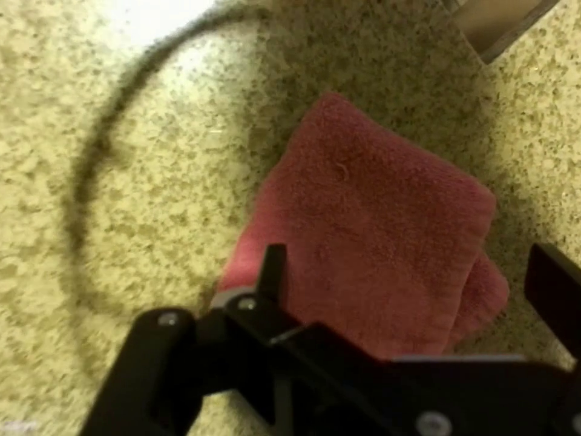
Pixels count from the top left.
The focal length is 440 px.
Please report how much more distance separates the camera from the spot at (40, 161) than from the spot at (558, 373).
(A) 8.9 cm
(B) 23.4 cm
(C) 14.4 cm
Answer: C
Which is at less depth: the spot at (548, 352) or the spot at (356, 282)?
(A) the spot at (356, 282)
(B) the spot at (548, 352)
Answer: A
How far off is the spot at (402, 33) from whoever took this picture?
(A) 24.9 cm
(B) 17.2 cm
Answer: A
